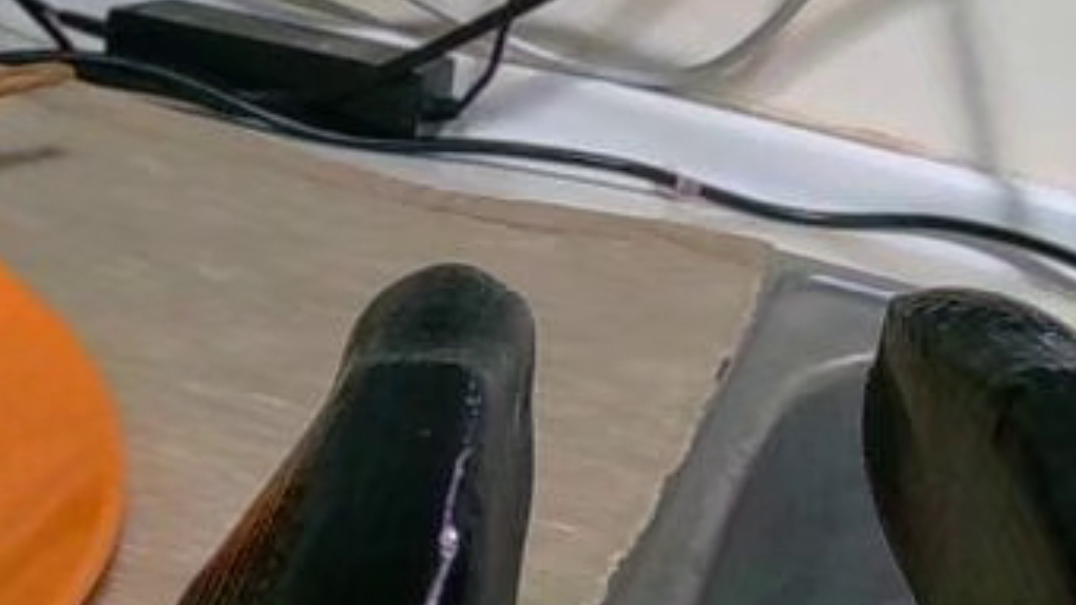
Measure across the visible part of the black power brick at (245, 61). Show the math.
Physical size ≈ 14.4 cm
Edge pixels: (104, 29), (444, 106)
Size in pixels = √((444 − 104)² + (106 − 29)²) = 349 px
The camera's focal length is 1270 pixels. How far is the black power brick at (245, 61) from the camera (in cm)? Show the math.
Depth = focal length × physical size / size in pixels = 1270 × 14.4 / 349 = 52.4 cm
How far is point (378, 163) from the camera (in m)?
0.485
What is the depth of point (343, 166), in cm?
45.2
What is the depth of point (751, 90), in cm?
53.0
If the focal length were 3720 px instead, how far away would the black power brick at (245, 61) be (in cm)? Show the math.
Depth = focal length × physical size / size in pixels = 3720 × 14.4 / 349 = 153.5 cm
